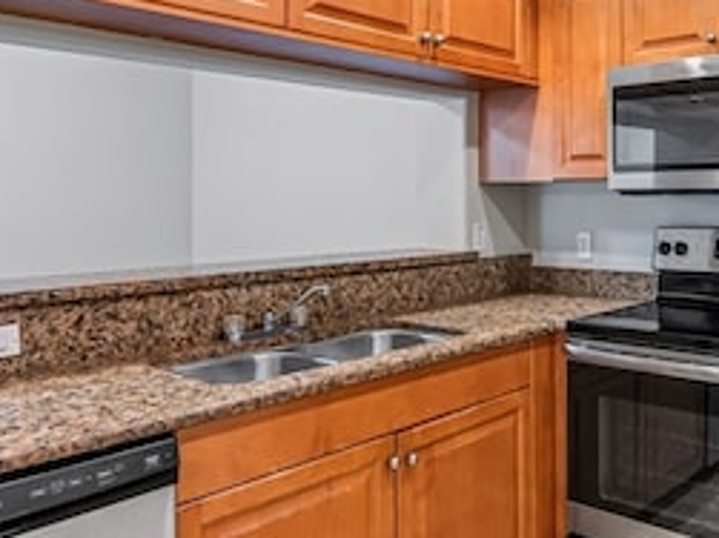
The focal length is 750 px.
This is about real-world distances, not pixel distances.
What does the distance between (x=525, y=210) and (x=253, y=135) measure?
1242mm

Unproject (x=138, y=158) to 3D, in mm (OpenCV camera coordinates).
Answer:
(-565, -320, 2307)

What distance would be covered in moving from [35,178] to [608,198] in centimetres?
190

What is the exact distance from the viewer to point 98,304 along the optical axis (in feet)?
7.06

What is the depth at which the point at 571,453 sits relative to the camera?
2356 millimetres

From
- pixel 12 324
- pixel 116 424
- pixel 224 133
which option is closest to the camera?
pixel 116 424

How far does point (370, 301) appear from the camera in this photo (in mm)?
2672

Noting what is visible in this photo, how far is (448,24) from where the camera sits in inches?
97.3

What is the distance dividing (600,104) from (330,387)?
144cm

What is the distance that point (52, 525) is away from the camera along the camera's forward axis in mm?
1530

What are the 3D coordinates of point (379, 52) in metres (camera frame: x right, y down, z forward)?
(0.08, -0.67, 2.33)

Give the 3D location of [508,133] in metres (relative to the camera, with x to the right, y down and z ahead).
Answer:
(0.60, -0.55, 2.93)

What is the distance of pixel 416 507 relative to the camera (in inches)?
81.8

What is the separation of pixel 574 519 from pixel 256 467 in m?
1.12

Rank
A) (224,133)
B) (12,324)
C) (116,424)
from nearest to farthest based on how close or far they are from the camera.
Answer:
(116,424), (12,324), (224,133)

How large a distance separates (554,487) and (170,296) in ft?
4.23

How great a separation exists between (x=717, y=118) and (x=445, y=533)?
4.82ft

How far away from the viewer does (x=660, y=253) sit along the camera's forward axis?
2622 mm

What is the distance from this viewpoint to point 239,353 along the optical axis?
230cm

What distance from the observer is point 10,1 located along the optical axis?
194 centimetres

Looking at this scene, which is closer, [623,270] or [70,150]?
[70,150]

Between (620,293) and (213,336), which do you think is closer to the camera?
(213,336)

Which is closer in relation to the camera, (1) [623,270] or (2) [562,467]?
(2) [562,467]
